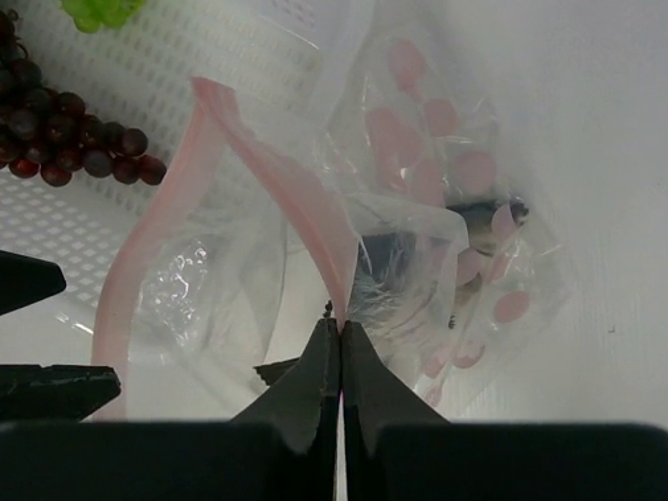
How far away from the viewer does the point at (x=408, y=184) sit in inches? Return JSON. -> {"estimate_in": 14.2}
distance camera the point at (x=320, y=406)
I need it in inches. Return JSON. -> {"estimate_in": 3.4}
What's the straight distance from the point at (x=255, y=61) over to the point at (x=613, y=237) in inches? Return JSON. -> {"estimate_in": 11.1}
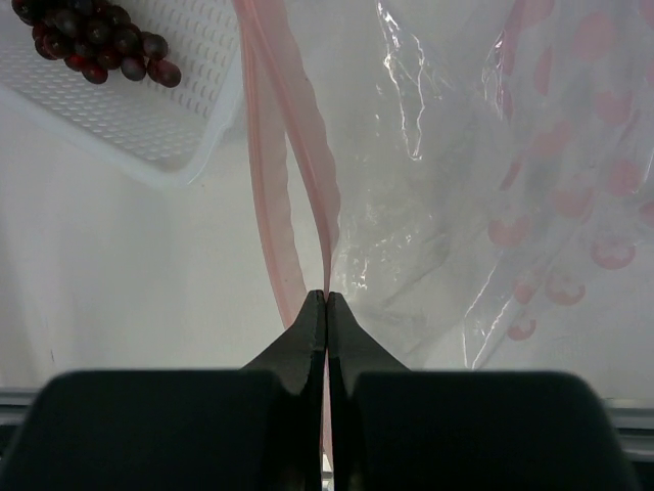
How far away from the viewer does the point at (x=614, y=101) sit in inches? Return JSON. -> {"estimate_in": 11.1}
distance camera the point at (x=435, y=365)
I need it in inches. Return JSON. -> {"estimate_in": 13.5}
What's the straight distance from the point at (x=435, y=365) over to the point at (x=134, y=135) in inches? Return JSON. -> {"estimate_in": 12.4}
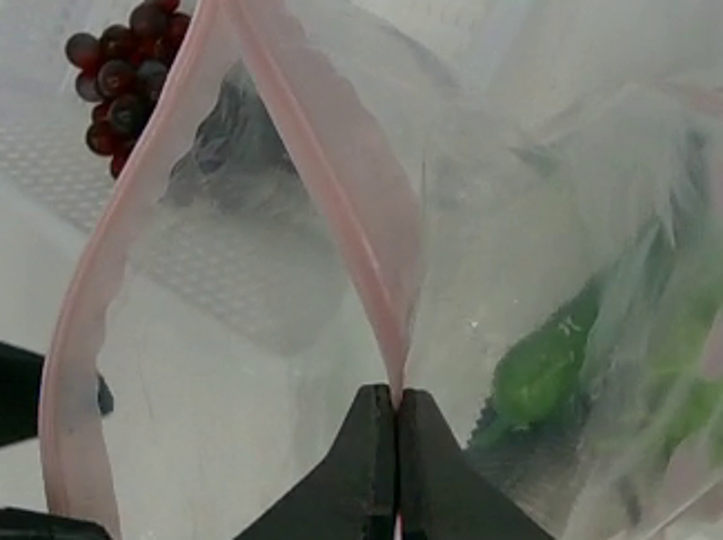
How far away from the viewer does the point at (x=630, y=418) sit in inches? Return JSON. -> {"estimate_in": 13.8}
distance camera the point at (x=417, y=36)
I need it in inches. Return JSON. -> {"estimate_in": 18.7}
What's the straight distance from the point at (x=176, y=5) over to the point at (x=597, y=472) in inches? Return JSON. -> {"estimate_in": 13.7}
